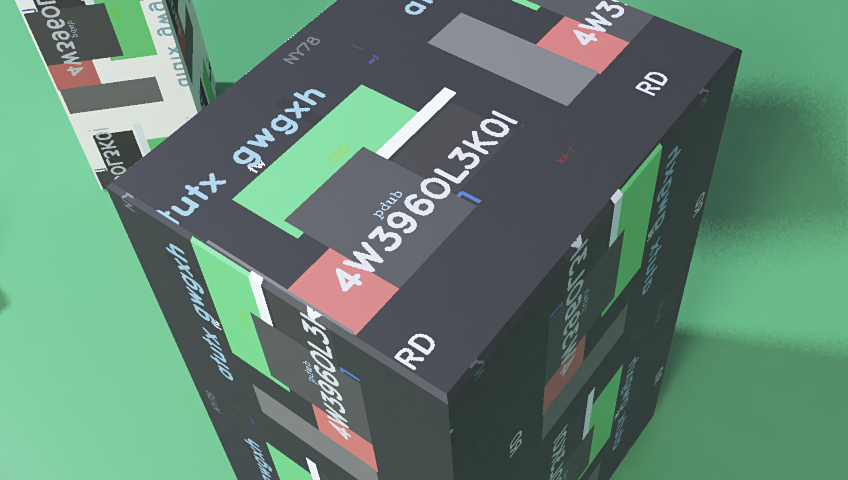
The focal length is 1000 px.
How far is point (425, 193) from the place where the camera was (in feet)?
0.489

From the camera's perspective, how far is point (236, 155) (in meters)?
0.156

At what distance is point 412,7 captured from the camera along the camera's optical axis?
177 millimetres

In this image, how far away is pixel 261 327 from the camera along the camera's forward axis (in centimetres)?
15.2

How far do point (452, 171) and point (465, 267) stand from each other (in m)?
0.018

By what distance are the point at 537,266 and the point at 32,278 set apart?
21.1cm

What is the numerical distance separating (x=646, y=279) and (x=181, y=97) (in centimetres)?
16.8

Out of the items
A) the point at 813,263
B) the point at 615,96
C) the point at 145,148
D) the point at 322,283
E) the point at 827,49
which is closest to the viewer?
the point at 322,283

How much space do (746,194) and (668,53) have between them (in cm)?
15.4

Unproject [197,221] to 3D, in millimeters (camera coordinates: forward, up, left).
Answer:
(148, 3, 33)

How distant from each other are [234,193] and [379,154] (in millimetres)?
23

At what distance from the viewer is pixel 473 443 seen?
14.4cm

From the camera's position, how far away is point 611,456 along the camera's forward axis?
238 millimetres

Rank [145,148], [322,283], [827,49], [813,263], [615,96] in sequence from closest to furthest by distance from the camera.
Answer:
[322,283]
[615,96]
[813,263]
[145,148]
[827,49]

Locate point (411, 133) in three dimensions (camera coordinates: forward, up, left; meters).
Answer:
(0.157, 0.017, 0.002)

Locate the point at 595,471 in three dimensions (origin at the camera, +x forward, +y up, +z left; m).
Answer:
(0.230, -0.053, -0.039)

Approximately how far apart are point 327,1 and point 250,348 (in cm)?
24.2

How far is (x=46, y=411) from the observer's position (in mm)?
273

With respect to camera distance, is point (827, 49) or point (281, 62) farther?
point (827, 49)

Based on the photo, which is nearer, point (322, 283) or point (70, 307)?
point (322, 283)

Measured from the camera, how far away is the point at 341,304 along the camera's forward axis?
0.450 ft

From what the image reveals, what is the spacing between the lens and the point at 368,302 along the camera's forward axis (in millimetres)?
137
